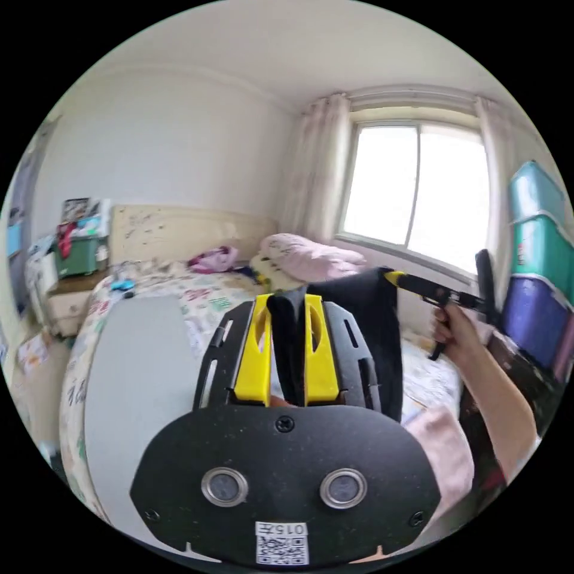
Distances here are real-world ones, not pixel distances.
Prompt: So how far is the point at x=153, y=263 from the point at x=399, y=256?
Response: about 2.31 m

Prompt: Compute the norm of the vector from the point at x=282, y=284 to the point at x=140, y=276.
Response: about 1.23 m

Prompt: Find the distance between the point at x=256, y=269 and the camera.
Response: about 1.65 m

Prompt: How far does the point at x=290, y=162 lie from the point of view of this shot?
Response: about 1.94 m

Prompt: Does the point at x=386, y=222 sit beyond the 0.7 m mark from the camera?
Response: yep

Prompt: How long would a straight line from the point at x=290, y=162 to the point at x=386, y=222 be?
Response: about 1.53 m

